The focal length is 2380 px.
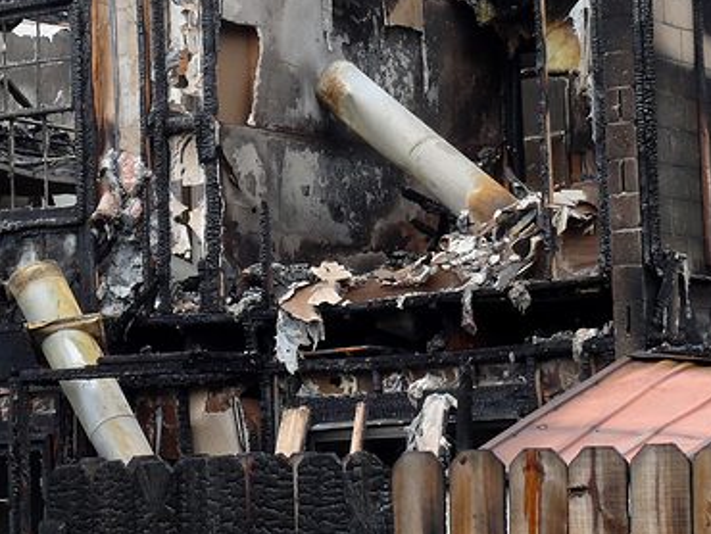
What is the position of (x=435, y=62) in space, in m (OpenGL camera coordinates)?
(0.72, 1.84, -21.30)

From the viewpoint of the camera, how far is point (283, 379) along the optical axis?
58.4 feet

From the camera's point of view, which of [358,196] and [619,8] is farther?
[358,196]

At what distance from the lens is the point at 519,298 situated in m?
16.7

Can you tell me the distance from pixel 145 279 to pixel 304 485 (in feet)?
36.9

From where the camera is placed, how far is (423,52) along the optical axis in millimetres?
21165

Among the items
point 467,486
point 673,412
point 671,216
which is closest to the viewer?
point 467,486

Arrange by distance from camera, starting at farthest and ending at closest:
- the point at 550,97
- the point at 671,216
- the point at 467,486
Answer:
1. the point at 550,97
2. the point at 671,216
3. the point at 467,486

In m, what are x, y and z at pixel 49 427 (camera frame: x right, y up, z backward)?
(-2.41, -1.26, -18.67)

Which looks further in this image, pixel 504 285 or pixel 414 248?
pixel 414 248

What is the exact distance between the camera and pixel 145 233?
61.1ft

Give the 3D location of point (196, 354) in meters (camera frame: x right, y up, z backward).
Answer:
(-1.18, -0.65, -17.76)

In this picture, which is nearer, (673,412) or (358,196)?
(673,412)

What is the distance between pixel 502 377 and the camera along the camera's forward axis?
666 inches

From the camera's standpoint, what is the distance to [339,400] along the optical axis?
17.5 meters

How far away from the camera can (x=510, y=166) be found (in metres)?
22.0

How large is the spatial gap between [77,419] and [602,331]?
4343 mm

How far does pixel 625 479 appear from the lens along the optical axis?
6.93 meters

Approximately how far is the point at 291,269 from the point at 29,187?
3.21 metres

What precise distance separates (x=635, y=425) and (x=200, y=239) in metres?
7.78

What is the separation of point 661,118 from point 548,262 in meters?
1.39

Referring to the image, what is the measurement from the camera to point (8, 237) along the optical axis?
19211 millimetres

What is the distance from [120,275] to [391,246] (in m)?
2.83
